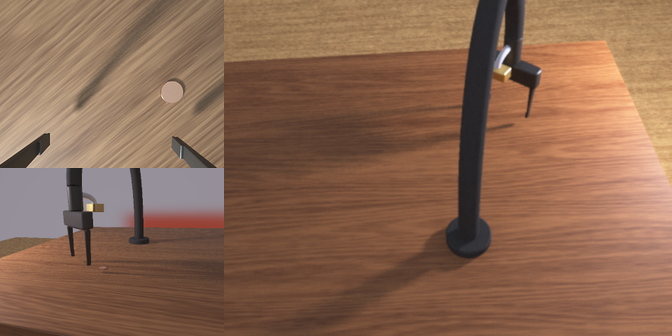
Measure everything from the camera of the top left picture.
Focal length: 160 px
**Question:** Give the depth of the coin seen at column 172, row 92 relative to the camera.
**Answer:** 0.149 m.

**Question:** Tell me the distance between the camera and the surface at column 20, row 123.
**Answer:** 0.154 m.

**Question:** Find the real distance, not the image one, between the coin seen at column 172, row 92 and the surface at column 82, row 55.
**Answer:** 0.093 m.

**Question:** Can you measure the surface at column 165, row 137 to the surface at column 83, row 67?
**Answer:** 0.106 m.

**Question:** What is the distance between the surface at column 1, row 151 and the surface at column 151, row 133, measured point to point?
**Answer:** 0.150 m.

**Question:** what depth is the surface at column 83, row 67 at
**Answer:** 0.151 m.

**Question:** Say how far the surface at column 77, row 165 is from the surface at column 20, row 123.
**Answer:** 0.070 m.

